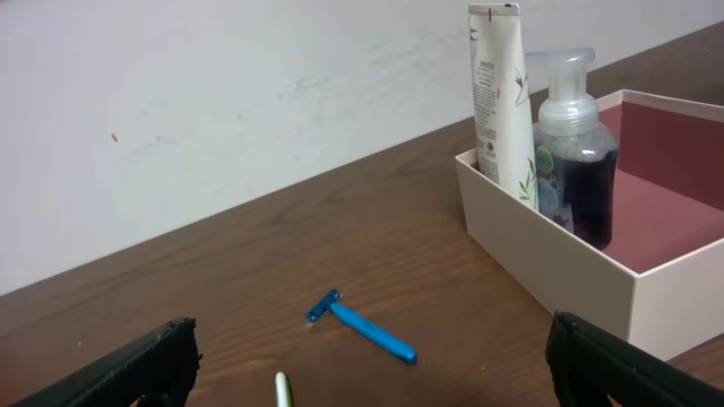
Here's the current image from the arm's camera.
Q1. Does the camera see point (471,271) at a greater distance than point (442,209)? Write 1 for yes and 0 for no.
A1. 0

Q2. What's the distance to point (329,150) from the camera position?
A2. Roughly 61.5cm

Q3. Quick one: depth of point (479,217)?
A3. Roughly 34.3cm

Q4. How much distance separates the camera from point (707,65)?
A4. Roughly 56.9cm

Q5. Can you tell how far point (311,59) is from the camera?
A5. Roughly 54.6cm

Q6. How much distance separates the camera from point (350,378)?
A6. Roughly 28.2cm

